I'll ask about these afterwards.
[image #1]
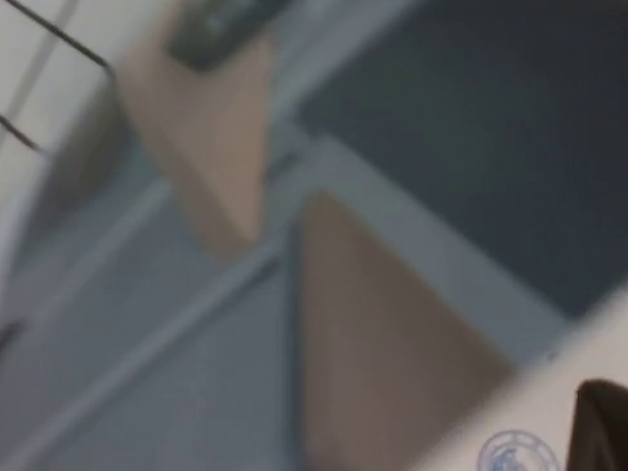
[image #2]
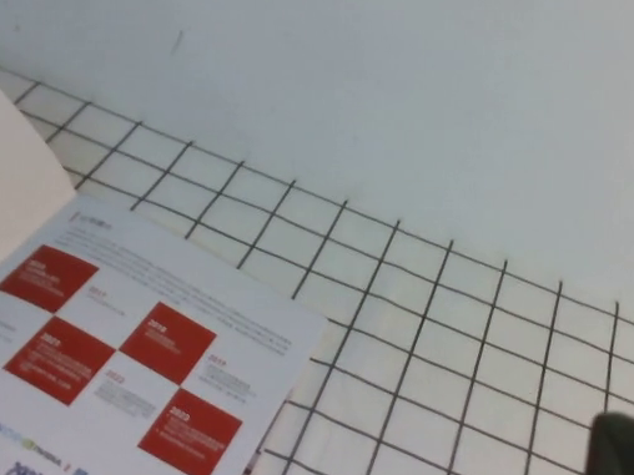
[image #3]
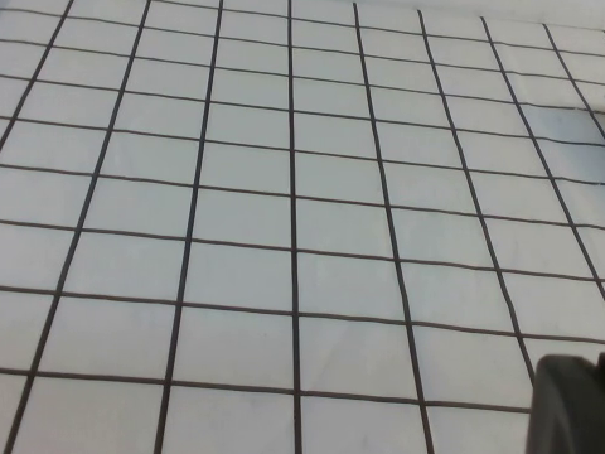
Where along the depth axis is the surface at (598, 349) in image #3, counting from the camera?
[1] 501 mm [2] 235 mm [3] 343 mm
[3] 343 mm
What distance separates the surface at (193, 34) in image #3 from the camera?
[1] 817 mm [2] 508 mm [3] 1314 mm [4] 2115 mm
[2] 508 mm
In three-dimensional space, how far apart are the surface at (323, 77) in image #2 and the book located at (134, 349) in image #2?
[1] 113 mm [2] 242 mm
[2] 242 mm
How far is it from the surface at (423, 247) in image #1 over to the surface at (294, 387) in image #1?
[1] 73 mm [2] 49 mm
[2] 49 mm
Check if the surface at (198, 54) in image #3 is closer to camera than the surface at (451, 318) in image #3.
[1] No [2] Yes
[1] No
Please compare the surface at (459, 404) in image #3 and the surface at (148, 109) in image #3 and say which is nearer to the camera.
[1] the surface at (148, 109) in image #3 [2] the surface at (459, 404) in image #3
[2] the surface at (459, 404) in image #3
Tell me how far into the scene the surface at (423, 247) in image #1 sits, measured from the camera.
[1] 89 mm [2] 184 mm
[2] 184 mm
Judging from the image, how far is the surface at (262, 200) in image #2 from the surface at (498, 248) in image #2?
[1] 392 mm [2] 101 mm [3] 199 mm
[3] 199 mm
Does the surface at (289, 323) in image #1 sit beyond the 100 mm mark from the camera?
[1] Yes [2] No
[1] Yes
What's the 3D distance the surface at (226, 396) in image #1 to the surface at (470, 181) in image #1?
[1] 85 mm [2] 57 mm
[1] 85 mm
